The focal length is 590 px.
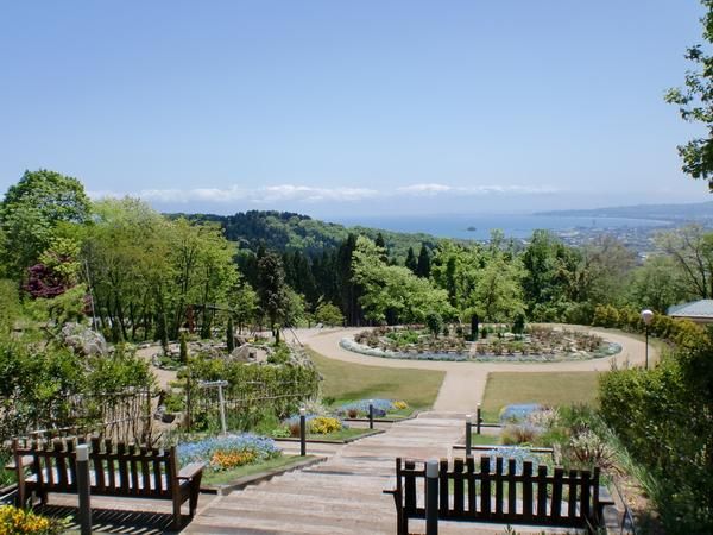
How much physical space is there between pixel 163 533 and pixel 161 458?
777 millimetres

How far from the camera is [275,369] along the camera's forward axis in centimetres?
1694

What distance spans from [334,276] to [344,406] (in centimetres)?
4665

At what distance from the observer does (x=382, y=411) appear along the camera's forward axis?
17516 millimetres

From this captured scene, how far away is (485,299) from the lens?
38438 mm

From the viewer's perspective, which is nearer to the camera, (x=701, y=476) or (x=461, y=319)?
(x=701, y=476)

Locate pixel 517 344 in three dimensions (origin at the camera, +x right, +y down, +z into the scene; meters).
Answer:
(8.92, 4.25, 32.47)

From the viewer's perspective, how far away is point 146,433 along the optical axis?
12633mm

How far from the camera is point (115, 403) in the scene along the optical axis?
41.9 feet

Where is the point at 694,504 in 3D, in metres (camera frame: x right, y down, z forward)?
(2.79, 1.96, 4.83)

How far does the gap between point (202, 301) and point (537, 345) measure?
73.4 ft

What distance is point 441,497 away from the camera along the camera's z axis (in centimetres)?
608

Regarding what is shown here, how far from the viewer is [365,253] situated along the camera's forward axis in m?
47.5

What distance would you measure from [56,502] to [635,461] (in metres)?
7.34

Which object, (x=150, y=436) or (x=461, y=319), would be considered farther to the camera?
(x=461, y=319)

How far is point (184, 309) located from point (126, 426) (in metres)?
28.1

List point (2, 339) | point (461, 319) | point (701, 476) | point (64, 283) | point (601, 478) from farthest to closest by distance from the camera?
1. point (461, 319)
2. point (64, 283)
3. point (2, 339)
4. point (601, 478)
5. point (701, 476)

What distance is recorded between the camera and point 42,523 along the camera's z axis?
5.88 meters

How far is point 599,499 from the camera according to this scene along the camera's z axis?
5.76m

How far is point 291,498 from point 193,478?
48.5 inches

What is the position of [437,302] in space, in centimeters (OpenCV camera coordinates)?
(567, 244, 4081)

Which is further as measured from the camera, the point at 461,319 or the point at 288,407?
the point at 461,319

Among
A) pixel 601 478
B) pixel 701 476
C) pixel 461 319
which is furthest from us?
pixel 461 319
